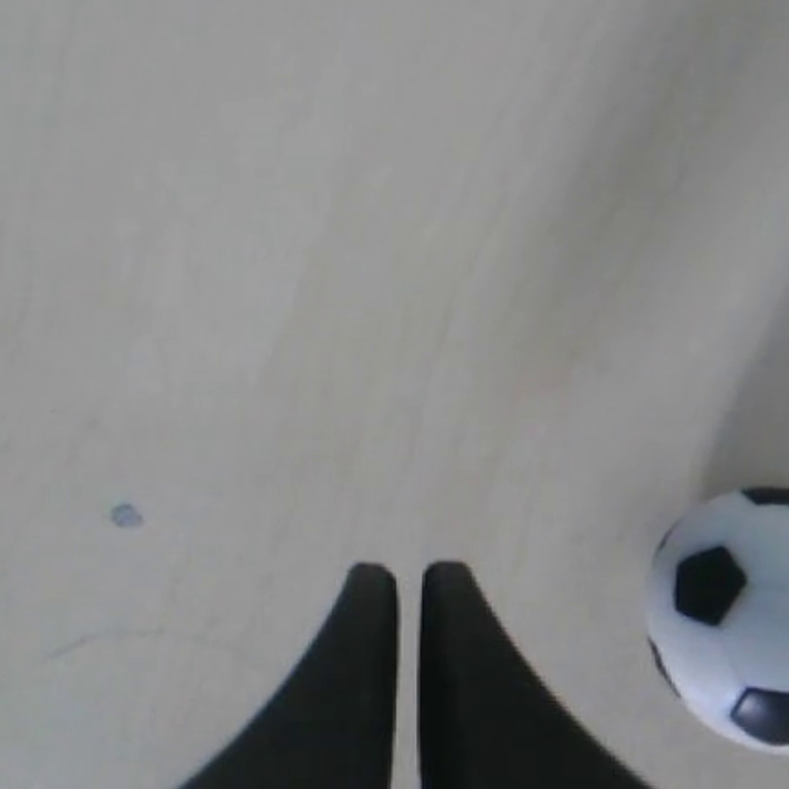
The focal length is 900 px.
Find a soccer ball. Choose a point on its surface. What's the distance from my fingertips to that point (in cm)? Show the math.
Where the fingertips would meet: at (415, 628), depth ≈ 12.0 cm
Soccer ball: at (778, 608), depth ≈ 11.2 cm
Forward = object depth − fingertip depth = 11.2 − 12.0 = -0.8 cm
Right of the fingertips ≈ 4.5 cm
Down from the fingertips ≈ -0.5 cm
Straight-line distance = √(forward² + right² + down²) = √((-0.8)² + 4.5² + (-0.5)²) = 4.6 cm
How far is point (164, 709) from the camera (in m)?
0.15
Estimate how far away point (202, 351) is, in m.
0.14
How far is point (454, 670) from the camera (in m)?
0.09
